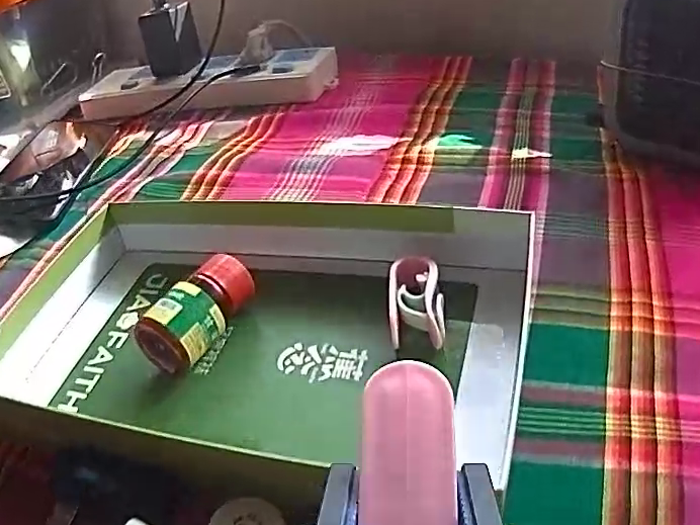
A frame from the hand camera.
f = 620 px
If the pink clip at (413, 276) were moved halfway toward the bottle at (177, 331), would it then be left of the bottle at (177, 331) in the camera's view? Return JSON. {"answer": "no"}
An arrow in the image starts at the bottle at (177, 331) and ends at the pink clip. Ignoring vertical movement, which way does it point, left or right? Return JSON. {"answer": "right"}
